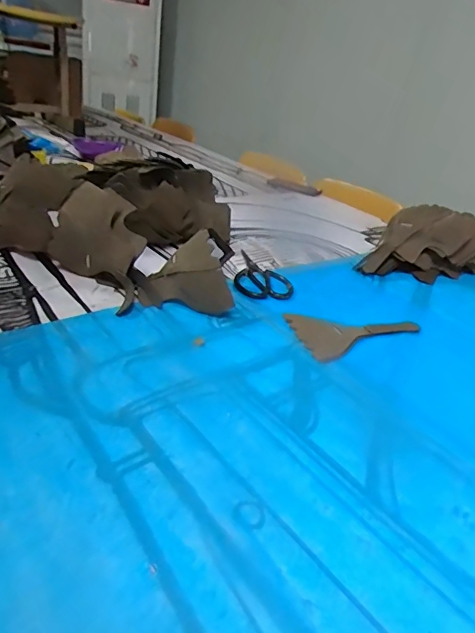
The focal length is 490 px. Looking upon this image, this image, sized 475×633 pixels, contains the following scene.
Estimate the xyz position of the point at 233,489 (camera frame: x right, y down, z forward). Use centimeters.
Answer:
(-0.3, 15.6, 44.1)

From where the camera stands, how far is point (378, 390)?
0.608 m

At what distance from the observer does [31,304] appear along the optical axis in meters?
0.678

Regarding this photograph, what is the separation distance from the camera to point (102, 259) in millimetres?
734

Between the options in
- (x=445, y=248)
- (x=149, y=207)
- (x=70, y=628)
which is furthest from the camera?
(x=445, y=248)

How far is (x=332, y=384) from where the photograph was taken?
0.608 metres

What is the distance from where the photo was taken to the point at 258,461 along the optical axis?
0.471 meters

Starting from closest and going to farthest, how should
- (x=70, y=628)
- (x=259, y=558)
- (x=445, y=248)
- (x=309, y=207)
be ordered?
(x=70, y=628)
(x=259, y=558)
(x=445, y=248)
(x=309, y=207)

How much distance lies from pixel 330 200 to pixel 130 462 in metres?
1.276

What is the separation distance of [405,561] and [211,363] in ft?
0.999

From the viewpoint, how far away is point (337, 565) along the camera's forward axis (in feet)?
1.293

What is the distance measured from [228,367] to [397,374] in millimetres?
226

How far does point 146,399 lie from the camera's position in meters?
0.537

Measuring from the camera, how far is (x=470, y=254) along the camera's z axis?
95.2 cm

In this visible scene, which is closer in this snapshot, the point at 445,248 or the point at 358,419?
the point at 358,419

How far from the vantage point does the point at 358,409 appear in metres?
0.569

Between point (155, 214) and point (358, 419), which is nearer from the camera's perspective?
point (358, 419)

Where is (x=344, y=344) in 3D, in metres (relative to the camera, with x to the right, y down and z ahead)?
(0.150, 0.040, 0.686)

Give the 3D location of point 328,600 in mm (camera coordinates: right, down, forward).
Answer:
(69, 215, 370)

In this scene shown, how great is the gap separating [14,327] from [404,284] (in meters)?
0.672

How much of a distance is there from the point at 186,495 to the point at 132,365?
20.6cm

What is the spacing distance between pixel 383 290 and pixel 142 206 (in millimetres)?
455

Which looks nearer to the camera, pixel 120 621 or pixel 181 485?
pixel 120 621
